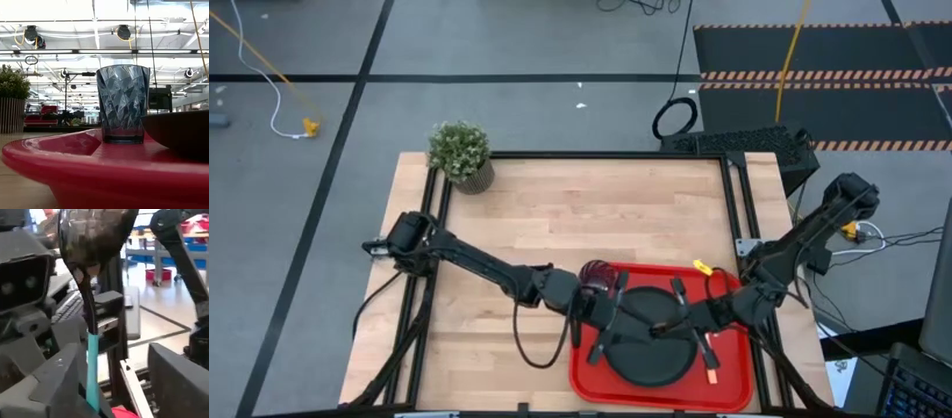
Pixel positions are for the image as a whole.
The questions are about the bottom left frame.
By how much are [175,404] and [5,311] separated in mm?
127

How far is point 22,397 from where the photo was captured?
6.0 cm

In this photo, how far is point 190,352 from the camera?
0.611 metres

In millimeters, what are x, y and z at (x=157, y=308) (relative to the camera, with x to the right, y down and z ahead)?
(675, -66, 3162)

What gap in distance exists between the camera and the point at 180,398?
0.077 metres

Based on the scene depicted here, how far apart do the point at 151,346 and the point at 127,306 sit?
0.773 metres

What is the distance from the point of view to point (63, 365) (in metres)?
0.082

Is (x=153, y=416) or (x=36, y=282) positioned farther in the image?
(x=153, y=416)

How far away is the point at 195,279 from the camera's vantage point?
0.569 m

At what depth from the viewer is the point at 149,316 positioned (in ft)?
9.635

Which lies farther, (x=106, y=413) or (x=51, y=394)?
(x=106, y=413)

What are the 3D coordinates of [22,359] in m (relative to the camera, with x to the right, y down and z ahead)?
(-0.052, 0.029, 0.152)

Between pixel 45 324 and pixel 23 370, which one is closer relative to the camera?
pixel 23 370

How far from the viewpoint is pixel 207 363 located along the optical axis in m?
0.589

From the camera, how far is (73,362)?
8.9 cm

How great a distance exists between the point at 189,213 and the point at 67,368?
53.6 centimetres

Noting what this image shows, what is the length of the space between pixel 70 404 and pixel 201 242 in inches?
127.55
